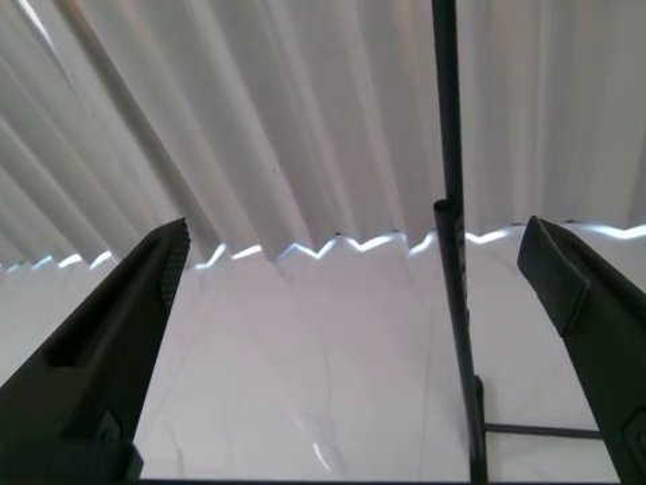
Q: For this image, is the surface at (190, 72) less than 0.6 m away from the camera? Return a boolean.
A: False
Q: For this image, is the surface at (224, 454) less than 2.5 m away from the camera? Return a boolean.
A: True
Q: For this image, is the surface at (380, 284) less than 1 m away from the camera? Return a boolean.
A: False
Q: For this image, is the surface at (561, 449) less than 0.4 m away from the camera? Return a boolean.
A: False
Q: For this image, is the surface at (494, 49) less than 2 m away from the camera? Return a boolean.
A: True
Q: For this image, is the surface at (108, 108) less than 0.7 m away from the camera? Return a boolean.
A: False
